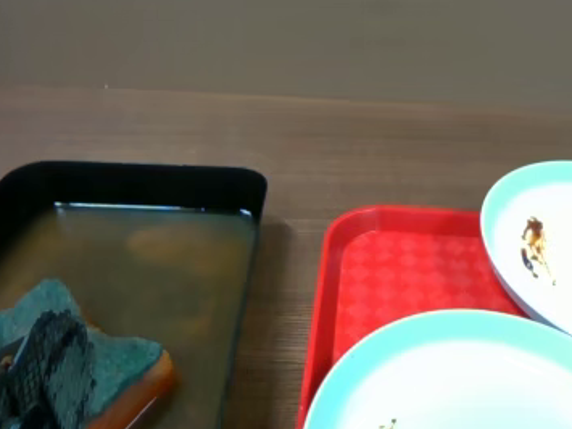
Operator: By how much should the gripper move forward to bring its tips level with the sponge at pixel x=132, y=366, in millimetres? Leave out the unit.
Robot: 108
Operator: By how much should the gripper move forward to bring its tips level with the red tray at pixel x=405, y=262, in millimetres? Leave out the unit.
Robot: 227
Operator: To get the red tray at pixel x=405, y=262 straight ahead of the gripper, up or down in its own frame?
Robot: down
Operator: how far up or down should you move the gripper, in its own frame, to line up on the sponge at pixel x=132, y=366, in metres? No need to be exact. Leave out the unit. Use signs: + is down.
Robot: 0.12
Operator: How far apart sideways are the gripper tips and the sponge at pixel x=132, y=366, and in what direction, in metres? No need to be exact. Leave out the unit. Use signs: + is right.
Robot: -0.10
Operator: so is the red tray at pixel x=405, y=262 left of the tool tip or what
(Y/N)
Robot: N
